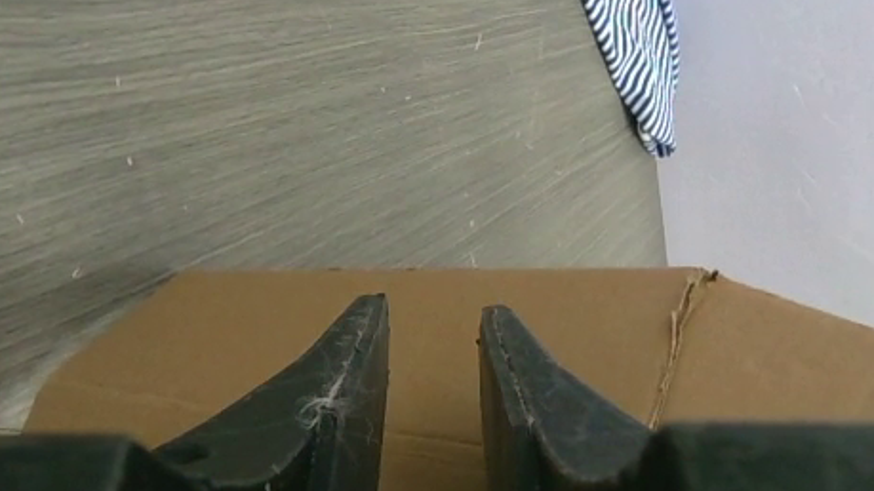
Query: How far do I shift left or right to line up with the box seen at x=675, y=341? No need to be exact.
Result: Maybe 5 centimeters to the right.
